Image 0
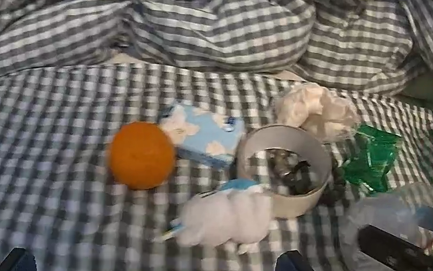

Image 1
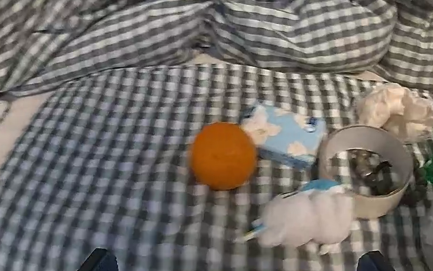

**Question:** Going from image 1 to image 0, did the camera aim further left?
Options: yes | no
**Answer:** no

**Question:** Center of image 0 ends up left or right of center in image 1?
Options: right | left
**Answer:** right

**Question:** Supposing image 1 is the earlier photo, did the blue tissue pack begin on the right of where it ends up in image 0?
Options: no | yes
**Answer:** yes

